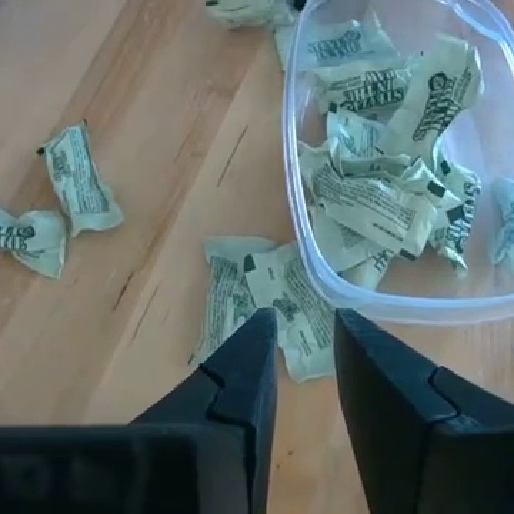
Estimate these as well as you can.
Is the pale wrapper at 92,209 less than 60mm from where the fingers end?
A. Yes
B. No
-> B
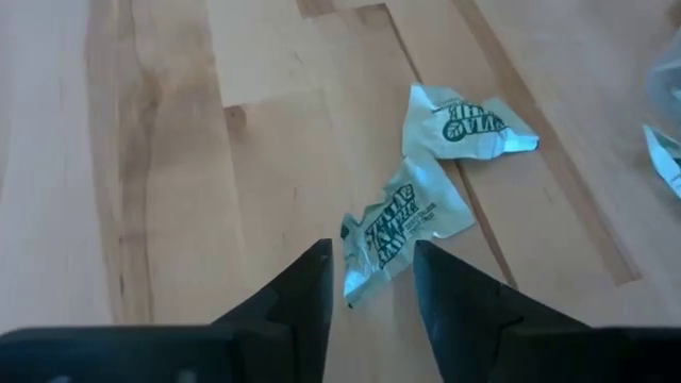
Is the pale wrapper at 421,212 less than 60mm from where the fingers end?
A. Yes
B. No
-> A
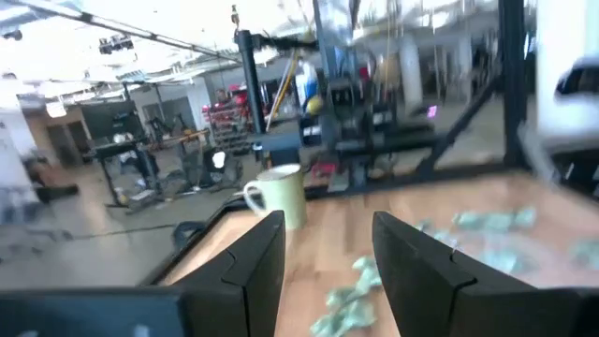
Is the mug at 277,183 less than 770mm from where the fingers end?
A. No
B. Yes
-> B
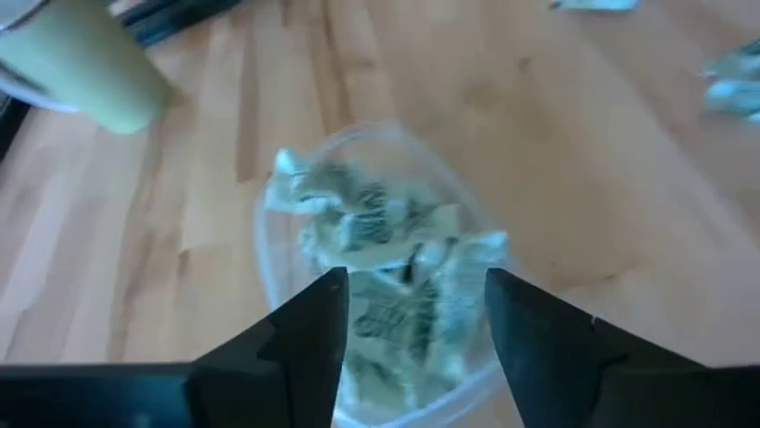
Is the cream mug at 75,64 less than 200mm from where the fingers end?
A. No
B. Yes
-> A
